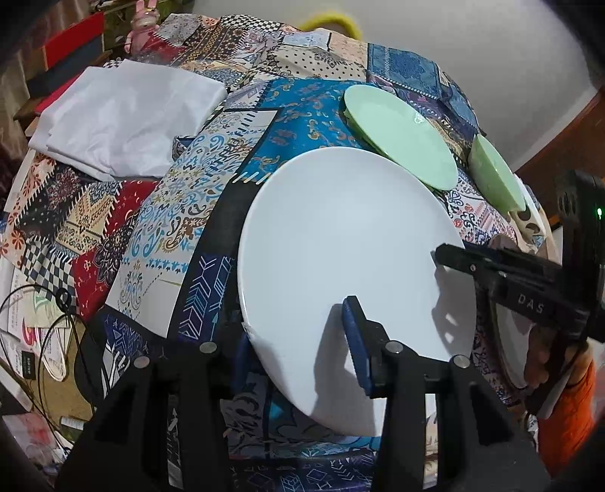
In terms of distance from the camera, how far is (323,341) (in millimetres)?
113

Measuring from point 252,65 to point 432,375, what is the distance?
0.74 metres

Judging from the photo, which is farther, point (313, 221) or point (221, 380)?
point (313, 221)

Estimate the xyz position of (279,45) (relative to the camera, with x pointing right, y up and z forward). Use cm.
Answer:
(-6.4, 53.0, 44.7)

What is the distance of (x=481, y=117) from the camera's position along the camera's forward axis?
50.07 inches

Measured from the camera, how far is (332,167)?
0.15m

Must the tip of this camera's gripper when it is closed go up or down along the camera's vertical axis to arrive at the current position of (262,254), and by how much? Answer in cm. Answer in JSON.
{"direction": "up", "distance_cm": 3.0}

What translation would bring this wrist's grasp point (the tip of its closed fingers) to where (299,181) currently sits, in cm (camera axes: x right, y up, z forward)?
(-0.2, 7.2, 0.4)

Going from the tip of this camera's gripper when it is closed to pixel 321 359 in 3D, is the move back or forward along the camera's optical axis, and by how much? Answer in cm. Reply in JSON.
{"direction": "back", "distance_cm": 2.4}

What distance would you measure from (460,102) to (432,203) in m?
0.74

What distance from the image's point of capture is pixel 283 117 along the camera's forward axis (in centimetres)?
22.8

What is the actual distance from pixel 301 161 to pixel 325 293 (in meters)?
0.08

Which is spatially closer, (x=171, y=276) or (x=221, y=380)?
(x=221, y=380)

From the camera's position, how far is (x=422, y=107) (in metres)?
0.37

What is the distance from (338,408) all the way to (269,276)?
0.247ft

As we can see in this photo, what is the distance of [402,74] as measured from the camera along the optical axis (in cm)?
54.4

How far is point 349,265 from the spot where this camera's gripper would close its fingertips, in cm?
3.7

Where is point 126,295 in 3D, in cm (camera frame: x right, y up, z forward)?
(-15.0, -4.3, 15.2)

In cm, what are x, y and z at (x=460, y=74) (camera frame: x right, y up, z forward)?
(111.3, 120.3, 102.0)

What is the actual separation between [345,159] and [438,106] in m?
0.61

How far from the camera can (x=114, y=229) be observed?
0.22 meters

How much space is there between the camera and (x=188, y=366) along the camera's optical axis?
0.07 metres

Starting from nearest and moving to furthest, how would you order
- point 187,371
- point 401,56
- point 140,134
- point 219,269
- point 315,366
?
point 187,371, point 315,366, point 219,269, point 140,134, point 401,56

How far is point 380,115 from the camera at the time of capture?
265 millimetres

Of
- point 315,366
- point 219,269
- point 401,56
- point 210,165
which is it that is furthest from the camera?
point 401,56

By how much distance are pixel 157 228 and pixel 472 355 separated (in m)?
0.30

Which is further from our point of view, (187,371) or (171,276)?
(171,276)
